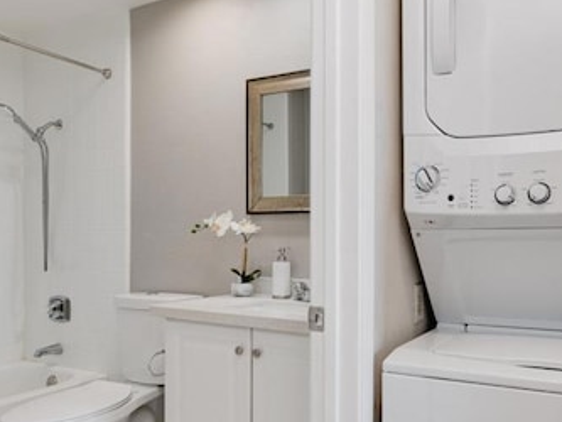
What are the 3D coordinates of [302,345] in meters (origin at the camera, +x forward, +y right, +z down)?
(1.47, 0.08, 0.42)

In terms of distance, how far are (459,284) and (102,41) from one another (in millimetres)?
2523

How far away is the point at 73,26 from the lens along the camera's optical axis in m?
3.05

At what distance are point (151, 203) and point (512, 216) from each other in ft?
6.60

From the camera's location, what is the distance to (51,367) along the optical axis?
298 cm

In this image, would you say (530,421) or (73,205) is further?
(73,205)

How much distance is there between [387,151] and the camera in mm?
1194

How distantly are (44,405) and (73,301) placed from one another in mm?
998

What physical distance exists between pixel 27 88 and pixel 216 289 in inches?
76.0

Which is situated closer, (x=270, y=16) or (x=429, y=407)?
(x=429, y=407)

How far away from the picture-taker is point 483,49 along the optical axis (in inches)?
43.2

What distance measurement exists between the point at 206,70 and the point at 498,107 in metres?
1.72

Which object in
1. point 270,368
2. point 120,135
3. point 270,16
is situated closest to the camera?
point 270,368

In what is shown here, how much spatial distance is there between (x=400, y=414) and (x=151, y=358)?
1.57 m

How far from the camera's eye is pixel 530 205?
3.34 ft

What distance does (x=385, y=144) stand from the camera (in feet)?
3.88

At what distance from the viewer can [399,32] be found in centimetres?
127

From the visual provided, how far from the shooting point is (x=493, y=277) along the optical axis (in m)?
1.18

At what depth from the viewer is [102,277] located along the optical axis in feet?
9.20

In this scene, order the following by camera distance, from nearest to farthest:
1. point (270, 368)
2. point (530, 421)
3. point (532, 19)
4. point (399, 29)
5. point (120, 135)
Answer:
point (530, 421), point (532, 19), point (399, 29), point (270, 368), point (120, 135)

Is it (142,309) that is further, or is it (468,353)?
(142,309)

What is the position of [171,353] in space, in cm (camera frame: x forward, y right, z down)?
(179, -39, 53)

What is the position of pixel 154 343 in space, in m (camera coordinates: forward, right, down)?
(2.30, -0.58, 0.63)
